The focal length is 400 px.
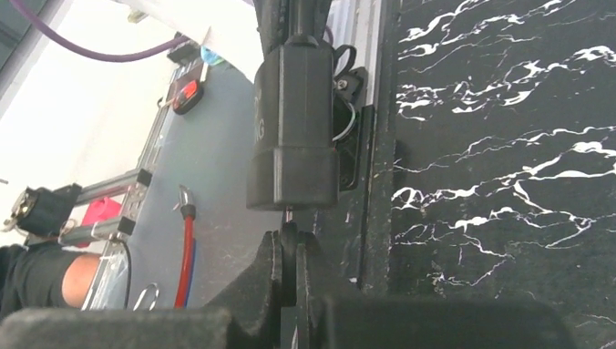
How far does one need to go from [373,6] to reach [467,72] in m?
0.24

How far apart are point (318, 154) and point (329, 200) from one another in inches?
0.54

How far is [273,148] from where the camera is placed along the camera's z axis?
4.46 inches

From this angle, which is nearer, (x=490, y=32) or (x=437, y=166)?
(x=437, y=166)

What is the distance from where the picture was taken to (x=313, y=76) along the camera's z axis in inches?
4.79

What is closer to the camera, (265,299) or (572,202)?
(265,299)

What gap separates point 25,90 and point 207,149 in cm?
158.7

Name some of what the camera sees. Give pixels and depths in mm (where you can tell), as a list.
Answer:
- thin key (286, 214)
- padlock (293, 129): 114 mm

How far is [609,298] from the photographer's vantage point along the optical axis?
0.954 feet

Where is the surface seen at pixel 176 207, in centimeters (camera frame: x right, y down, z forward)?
(-23.7, 5.9, 70.1)

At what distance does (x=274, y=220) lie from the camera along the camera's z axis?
536 mm

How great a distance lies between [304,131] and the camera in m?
0.12

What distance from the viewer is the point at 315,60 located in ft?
0.41

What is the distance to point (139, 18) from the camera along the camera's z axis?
1307 mm

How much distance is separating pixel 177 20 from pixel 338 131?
0.23 meters

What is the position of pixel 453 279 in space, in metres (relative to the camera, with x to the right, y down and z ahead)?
(0.133, 0.096, 0.362)

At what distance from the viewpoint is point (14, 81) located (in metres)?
1.85
